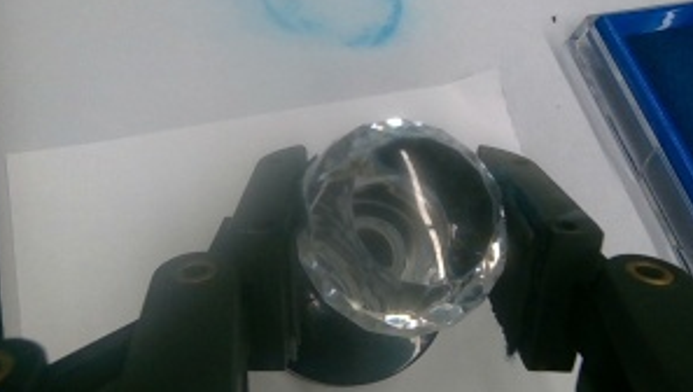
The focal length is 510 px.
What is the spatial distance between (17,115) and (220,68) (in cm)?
5.6

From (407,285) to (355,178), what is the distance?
0.021 metres

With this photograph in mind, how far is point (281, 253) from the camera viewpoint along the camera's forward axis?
3.08 inches

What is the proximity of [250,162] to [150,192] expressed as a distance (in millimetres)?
28

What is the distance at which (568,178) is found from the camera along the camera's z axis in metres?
0.162

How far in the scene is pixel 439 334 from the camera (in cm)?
13.7

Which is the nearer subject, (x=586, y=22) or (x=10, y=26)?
(x=10, y=26)

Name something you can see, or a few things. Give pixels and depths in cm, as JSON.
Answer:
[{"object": "paper sheet", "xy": [124, 187], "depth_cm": 13.6}, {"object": "crystal-topped stamp", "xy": [402, 222], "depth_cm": 8.9}]

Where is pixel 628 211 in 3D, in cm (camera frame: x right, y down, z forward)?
(9.1, 0.5, 16.2)

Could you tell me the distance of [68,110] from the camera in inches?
5.51

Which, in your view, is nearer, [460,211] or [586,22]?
[460,211]

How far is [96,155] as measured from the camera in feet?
0.450

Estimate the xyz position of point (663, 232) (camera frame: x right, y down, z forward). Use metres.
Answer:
(0.101, 0.012, 0.161)

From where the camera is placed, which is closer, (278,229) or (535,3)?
(278,229)

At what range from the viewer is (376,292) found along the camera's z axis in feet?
0.276

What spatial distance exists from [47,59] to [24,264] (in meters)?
0.060

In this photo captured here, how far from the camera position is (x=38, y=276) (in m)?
0.125

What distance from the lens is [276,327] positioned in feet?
0.264
